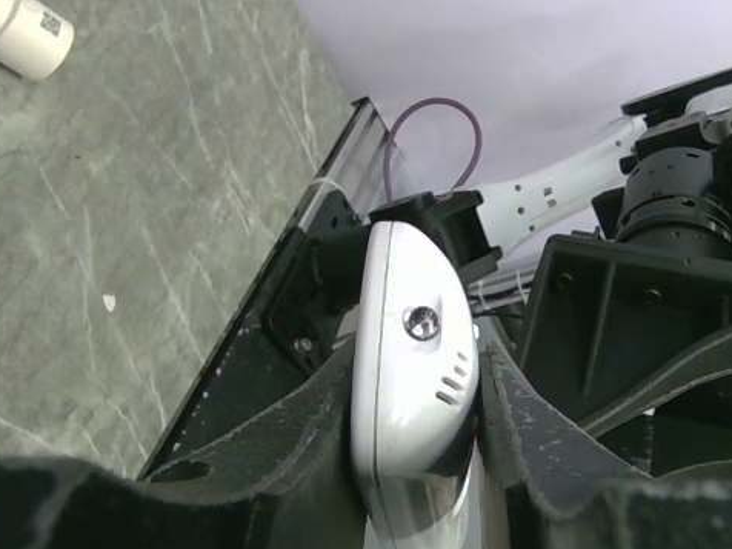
Now determine: point (542, 435) or point (292, 306), which is farther from the camera?

point (292, 306)

Determine the distance from point (191, 288) to point (186, 486). (in inches) Roughly is fine. Just the number.

15

From the camera's point of view, which is nearer: point (186, 486) or point (486, 360)?

point (186, 486)

How far is point (582, 191) to point (542, 435) in inches? Roughly is fine. Just the number.

19

depth of point (429, 360)
(in inches) Roughly is fine. Just the number.

4

Point (582, 191) nearer to the lens than point (191, 288)? (yes/no)

No.

Point (429, 360) from point (486, 360), distance in inches? Roughly is fine. Just the number.

1

